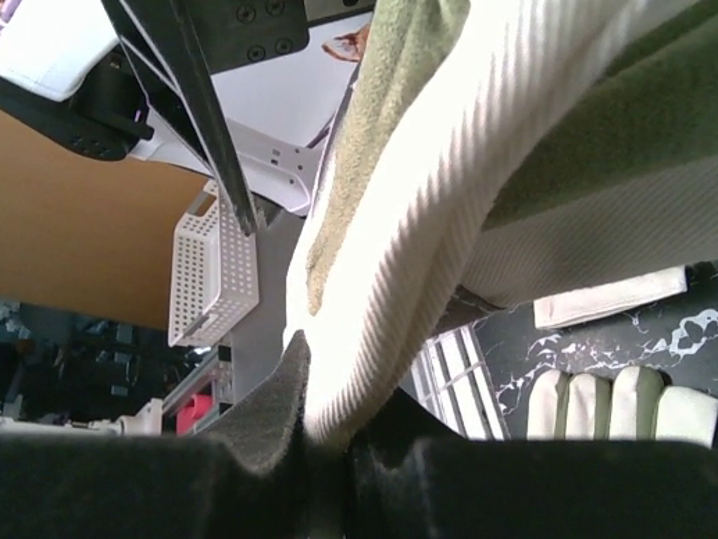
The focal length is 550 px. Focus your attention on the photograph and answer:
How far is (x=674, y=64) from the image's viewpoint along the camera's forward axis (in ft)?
0.296

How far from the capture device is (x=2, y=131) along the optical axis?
999 millimetres

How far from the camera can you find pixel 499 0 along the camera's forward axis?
63mm

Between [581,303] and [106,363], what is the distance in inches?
120.39

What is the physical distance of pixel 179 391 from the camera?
108.2 cm

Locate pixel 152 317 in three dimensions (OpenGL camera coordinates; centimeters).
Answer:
(-55.7, -12.9, -144.8)

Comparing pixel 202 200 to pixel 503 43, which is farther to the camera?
pixel 202 200

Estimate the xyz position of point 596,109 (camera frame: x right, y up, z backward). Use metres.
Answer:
(0.040, 0.027, -0.093)

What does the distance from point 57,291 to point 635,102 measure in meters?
1.463

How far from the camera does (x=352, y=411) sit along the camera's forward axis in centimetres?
8.3

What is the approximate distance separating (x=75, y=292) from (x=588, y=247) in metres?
1.426

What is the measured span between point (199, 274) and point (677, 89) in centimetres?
109.7

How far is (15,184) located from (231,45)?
3.679 feet

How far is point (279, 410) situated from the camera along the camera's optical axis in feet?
0.283

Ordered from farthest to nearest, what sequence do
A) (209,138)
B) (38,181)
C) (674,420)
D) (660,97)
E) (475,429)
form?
1. (38,181)
2. (475,429)
3. (674,420)
4. (209,138)
5. (660,97)

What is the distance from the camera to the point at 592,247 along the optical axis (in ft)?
0.428

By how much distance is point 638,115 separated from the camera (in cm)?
9.4

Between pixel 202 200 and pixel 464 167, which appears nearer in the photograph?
pixel 464 167

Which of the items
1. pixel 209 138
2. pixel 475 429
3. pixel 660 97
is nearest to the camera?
pixel 660 97

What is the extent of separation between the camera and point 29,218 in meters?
1.154

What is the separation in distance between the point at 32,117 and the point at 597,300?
47.4cm

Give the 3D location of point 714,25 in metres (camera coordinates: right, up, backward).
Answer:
(0.057, 0.039, -0.088)

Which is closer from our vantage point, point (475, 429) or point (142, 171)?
point (475, 429)
